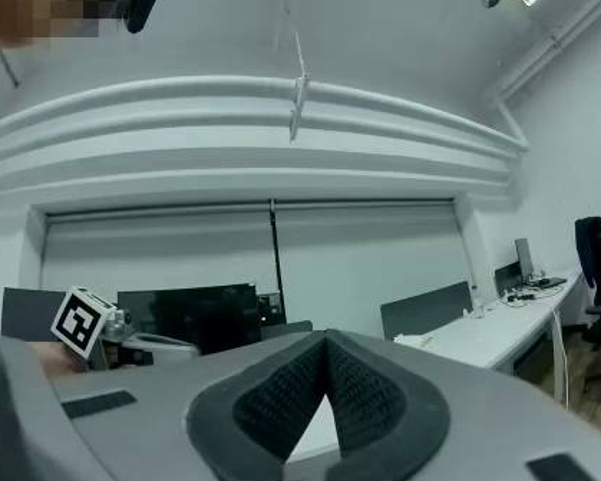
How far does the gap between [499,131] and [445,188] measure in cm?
142.0

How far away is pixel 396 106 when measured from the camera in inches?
39.76

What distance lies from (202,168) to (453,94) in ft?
10.217

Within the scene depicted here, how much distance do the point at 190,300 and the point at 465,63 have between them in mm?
3400

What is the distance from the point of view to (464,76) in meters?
1.789

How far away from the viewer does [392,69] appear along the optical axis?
1.838 metres

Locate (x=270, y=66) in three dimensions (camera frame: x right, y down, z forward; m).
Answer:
(-0.303, -1.501, 1.568)

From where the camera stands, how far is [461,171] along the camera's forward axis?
173.0 cm

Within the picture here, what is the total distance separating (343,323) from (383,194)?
40.33 inches

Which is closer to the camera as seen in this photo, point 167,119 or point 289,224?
point 167,119

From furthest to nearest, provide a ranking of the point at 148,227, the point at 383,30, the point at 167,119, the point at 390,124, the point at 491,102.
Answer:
the point at 491,102 > the point at 383,30 > the point at 148,227 > the point at 390,124 > the point at 167,119

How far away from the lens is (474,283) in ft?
5.496

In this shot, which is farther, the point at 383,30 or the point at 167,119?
the point at 383,30

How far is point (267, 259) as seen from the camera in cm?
142.5

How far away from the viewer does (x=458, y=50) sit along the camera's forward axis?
1.497m

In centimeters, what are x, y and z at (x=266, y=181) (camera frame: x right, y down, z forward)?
(-22.2, -36.8, 133.8)

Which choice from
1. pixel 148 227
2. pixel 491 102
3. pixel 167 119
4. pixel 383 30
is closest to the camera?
pixel 167 119

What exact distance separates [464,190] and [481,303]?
3.766 feet

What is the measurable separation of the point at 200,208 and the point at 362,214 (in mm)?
1181

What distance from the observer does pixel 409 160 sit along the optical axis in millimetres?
1534

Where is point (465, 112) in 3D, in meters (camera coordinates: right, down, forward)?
(2.048, -1.600, 1.989)

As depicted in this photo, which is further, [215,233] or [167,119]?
[215,233]

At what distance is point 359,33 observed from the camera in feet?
4.873
